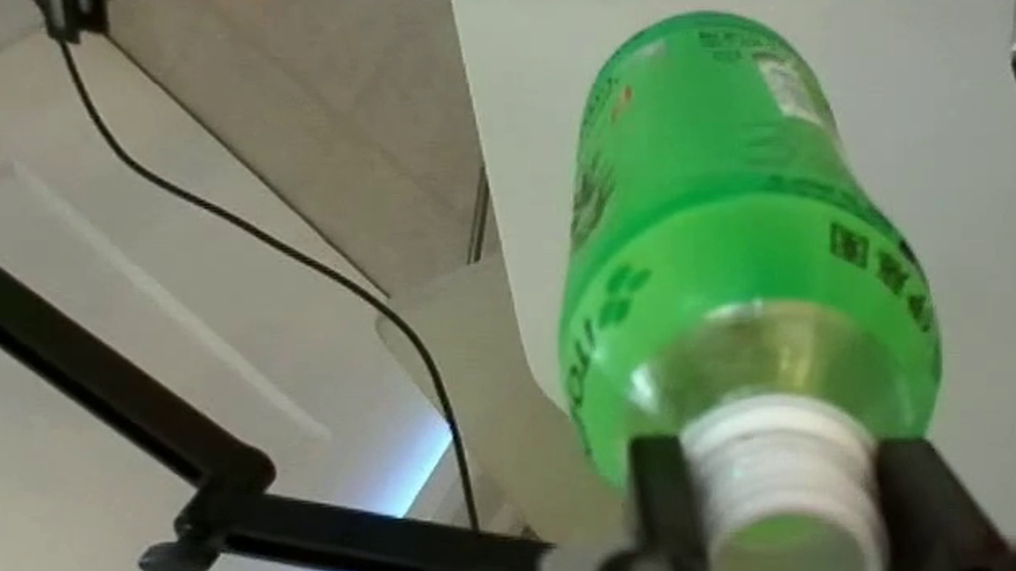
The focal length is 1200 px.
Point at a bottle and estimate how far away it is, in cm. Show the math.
Pixel: (746, 296)
Edges: (576, 425), (905, 243)
Size in the image = √((905 − 576)² + (425 − 243)²) = 376 px
Physical size ≈ 6.4 cm
Distance = focal length × physical size / size in the image = 1200 × 6.4 / 376 = 20.4 cm
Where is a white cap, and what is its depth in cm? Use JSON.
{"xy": [775, 451], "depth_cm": 16.9}
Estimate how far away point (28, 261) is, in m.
1.457
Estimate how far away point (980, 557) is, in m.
0.135
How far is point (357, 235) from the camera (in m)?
1.754
